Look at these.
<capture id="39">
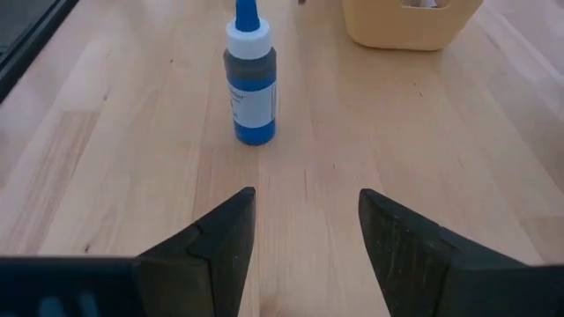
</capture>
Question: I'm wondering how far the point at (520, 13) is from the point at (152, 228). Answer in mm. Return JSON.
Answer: {"estimate_mm": 511}

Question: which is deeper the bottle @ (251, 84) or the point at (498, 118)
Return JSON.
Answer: {"estimate": "point at (498, 118)"}

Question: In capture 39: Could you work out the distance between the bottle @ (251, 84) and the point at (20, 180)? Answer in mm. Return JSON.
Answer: {"estimate_mm": 184}

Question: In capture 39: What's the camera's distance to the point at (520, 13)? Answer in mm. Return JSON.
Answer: {"estimate_mm": 383}

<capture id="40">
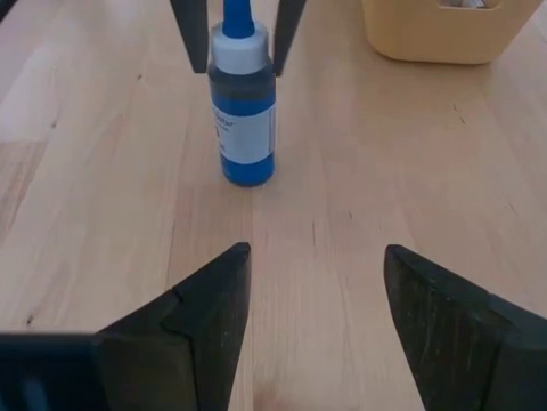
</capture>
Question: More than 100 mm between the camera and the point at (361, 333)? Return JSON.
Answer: {"estimate": true}

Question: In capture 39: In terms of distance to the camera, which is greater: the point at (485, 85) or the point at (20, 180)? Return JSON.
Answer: {"estimate": "point at (485, 85)"}

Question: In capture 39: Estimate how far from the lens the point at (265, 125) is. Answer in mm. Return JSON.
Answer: {"estimate_mm": 222}

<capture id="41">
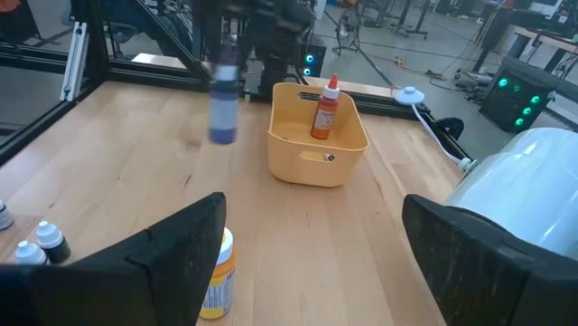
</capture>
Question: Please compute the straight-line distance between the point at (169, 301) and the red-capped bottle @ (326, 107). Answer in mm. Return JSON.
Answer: {"estimate_mm": 452}

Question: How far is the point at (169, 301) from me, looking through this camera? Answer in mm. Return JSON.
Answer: {"estimate_mm": 69}

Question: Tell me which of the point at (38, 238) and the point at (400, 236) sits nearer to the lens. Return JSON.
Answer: {"estimate": "point at (38, 238)"}

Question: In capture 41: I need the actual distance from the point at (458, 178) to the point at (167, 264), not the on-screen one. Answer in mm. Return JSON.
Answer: {"estimate_mm": 546}

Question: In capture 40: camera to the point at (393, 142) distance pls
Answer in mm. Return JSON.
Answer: {"estimate_mm": 261}

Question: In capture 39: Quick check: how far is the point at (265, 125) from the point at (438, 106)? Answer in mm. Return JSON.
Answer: {"estimate_mm": 169}

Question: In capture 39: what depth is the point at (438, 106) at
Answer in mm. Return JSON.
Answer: {"estimate_mm": 270}

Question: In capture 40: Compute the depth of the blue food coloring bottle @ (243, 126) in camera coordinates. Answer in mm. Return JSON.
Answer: {"estimate_mm": 199}

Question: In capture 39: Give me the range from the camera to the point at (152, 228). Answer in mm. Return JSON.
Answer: {"estimate_mm": 189}

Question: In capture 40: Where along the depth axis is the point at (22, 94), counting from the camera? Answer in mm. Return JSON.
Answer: {"estimate_mm": 285}

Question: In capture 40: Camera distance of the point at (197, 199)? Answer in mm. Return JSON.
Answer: {"estimate_mm": 228}

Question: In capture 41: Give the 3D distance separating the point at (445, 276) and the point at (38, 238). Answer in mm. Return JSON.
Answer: {"estimate_mm": 315}

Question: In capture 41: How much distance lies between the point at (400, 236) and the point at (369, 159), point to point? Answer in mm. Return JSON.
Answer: {"estimate_mm": 167}

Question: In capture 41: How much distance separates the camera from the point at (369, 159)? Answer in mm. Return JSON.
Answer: {"estimate_mm": 510}

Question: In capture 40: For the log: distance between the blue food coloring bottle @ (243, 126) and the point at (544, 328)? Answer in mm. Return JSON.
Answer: {"estimate_mm": 164}

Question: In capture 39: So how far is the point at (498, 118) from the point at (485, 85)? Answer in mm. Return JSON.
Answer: {"estimate_mm": 47}

